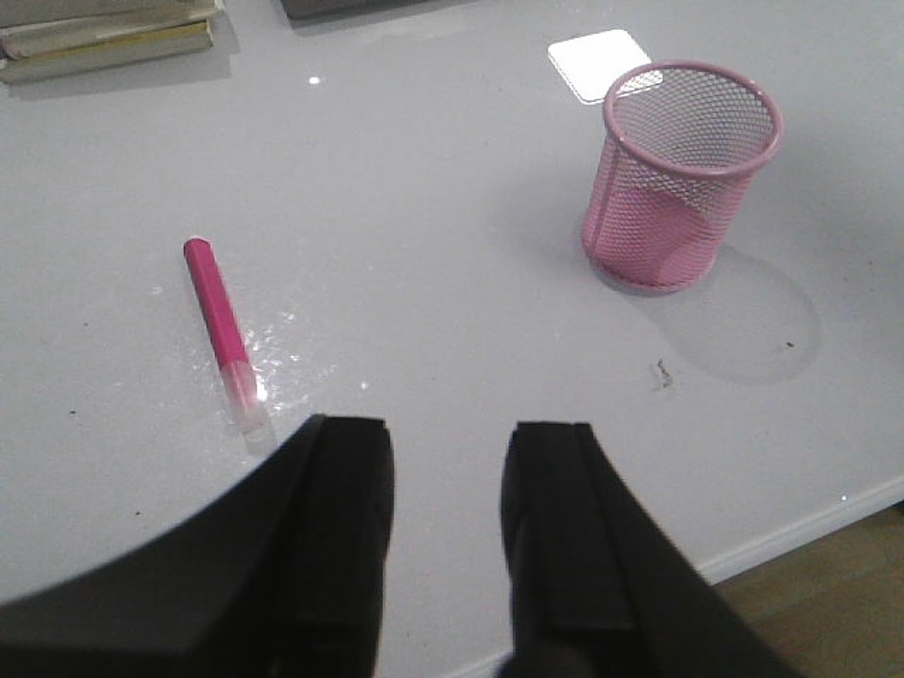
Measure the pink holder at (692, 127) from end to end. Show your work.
Actual size ≈ 12.4 cm
Edge pixels: (664, 289), (702, 64)
Size in pixels = √((702 - 664)² + (289 - 64)²) = 228 px
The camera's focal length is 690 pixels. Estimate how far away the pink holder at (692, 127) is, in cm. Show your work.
Distance = focal length × actual size / size in pixels = 690 × 12.4 / 228 = 37.5 cm
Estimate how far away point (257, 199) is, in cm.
44.7
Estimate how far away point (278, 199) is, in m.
0.448
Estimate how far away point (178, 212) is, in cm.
44.0
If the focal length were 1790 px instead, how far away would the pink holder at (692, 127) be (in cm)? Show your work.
Distance = focal length × actual size / size in pixels = 1790 × 12.4 / 228 = 97.4 cm
